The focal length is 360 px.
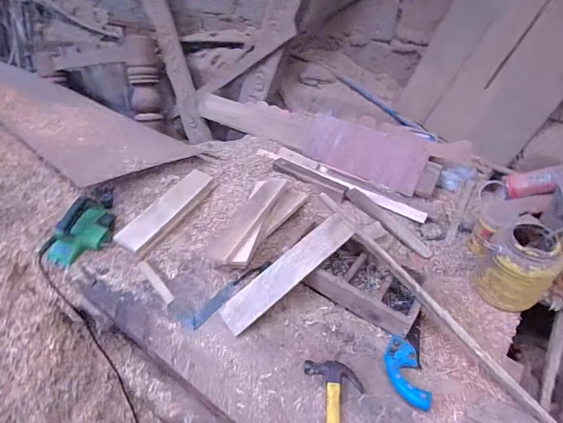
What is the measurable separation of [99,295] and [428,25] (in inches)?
54.21

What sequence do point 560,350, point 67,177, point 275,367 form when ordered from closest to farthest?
point 275,367
point 560,350
point 67,177

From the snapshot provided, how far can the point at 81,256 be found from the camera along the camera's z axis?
108.3 cm

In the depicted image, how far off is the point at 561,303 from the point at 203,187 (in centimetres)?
113.3

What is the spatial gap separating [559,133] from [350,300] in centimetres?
85.6

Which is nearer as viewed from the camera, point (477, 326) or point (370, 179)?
point (477, 326)

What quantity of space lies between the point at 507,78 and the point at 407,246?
615 mm

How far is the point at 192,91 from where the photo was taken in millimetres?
1804

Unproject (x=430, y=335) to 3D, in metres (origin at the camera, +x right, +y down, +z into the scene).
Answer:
(0.372, 0.309, 0.895)

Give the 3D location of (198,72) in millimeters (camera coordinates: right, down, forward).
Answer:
(-415, -693, 1802)

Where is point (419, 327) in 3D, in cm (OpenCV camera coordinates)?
(34.8, 29.4, 91.0)

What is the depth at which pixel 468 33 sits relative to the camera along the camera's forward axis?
45.08 inches

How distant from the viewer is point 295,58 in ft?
4.950

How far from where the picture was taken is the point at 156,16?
1.780 meters

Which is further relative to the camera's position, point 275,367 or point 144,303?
point 144,303

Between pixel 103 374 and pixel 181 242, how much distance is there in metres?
0.513

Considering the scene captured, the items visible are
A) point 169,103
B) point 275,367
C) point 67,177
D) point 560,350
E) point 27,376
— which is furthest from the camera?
point 169,103

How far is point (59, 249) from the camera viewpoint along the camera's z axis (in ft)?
3.486

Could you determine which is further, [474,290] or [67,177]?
[67,177]

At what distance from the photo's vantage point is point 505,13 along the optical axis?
3.517 feet

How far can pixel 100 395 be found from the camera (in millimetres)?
1172

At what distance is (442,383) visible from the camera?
0.804 metres

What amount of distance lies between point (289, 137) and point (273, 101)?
16.8cm
